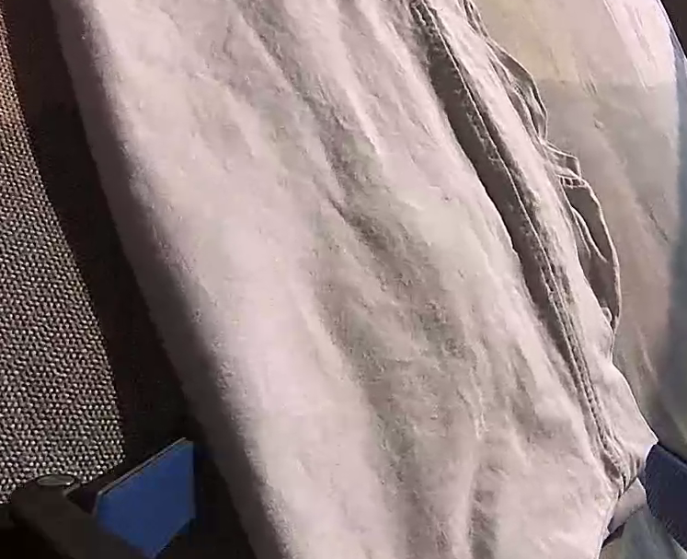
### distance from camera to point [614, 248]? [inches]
15.9

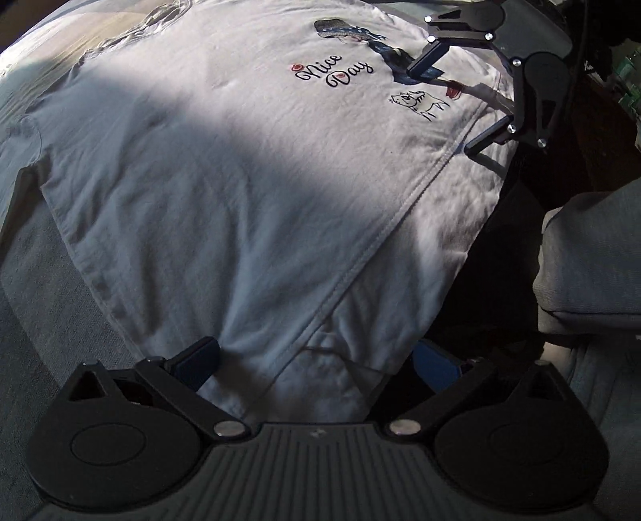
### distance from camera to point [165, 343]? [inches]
5.7

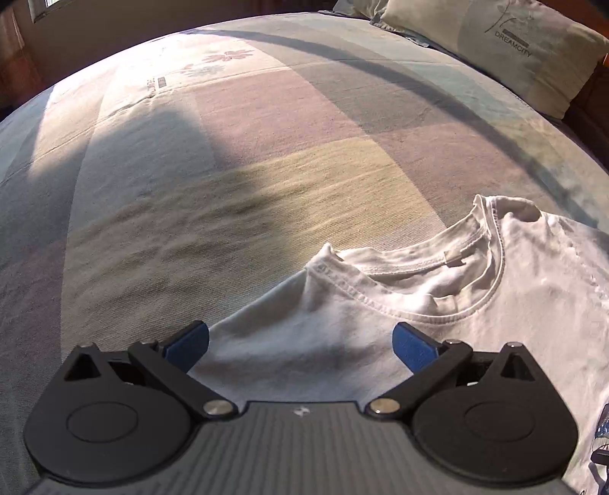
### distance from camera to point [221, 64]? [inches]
17.5

